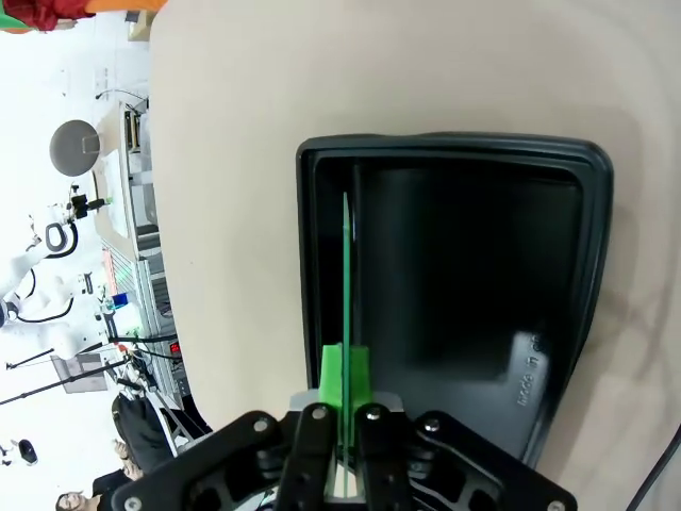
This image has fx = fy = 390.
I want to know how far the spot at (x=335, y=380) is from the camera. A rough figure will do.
About 5 inches from the camera.
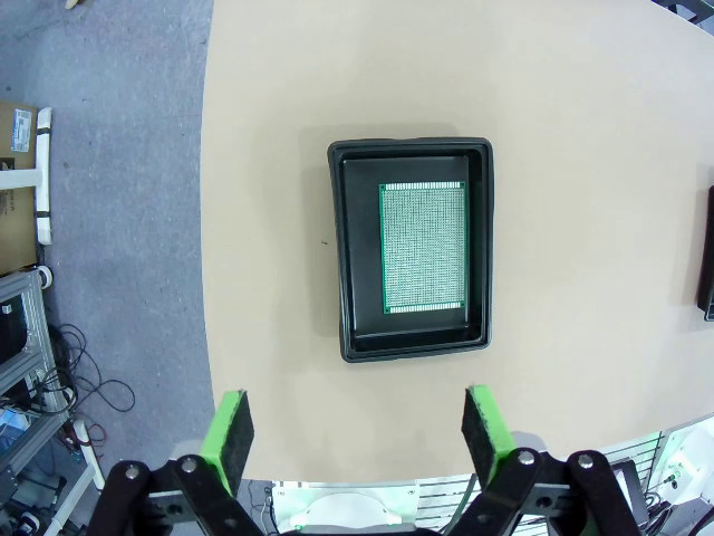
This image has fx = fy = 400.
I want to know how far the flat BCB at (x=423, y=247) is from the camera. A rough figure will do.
About 14 inches from the camera.
